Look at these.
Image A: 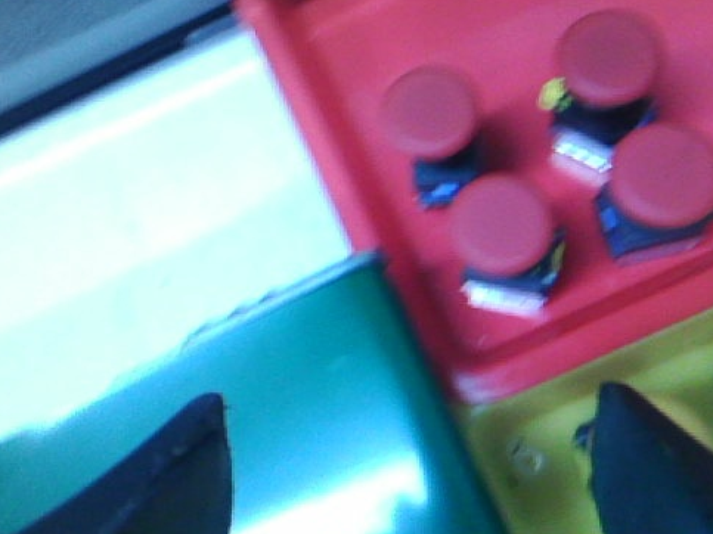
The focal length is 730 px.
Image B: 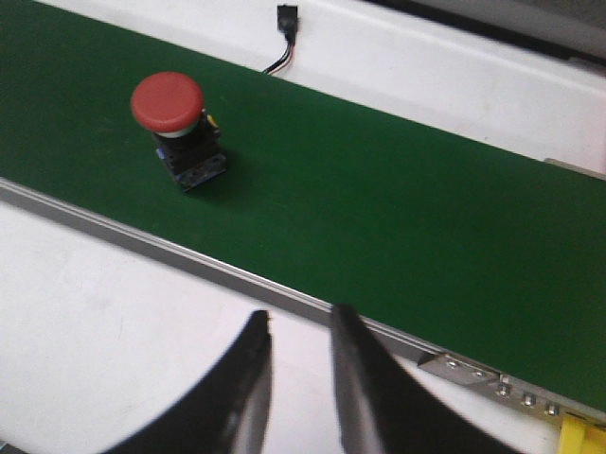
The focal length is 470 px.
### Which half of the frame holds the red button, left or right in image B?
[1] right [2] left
2

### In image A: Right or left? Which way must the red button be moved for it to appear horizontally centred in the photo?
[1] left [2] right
1

